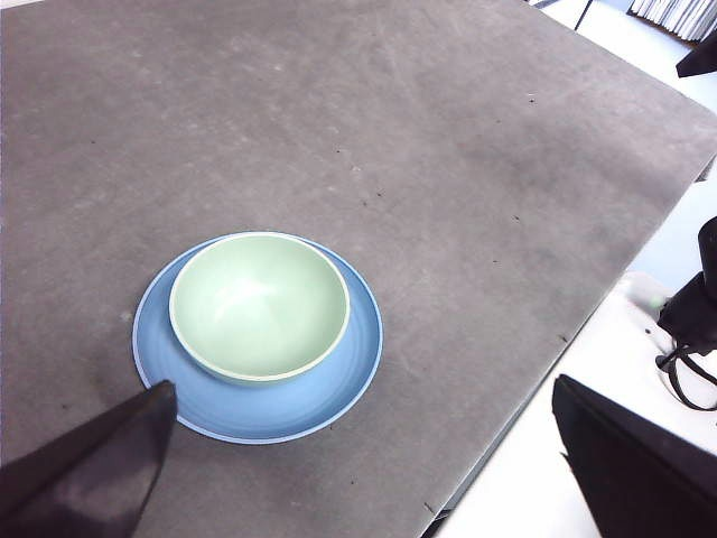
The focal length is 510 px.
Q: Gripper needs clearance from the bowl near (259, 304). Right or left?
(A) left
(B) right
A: (B) right
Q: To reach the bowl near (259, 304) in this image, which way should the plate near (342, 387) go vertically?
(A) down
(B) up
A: (B) up
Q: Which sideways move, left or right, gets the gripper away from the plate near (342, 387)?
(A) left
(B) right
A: (B) right
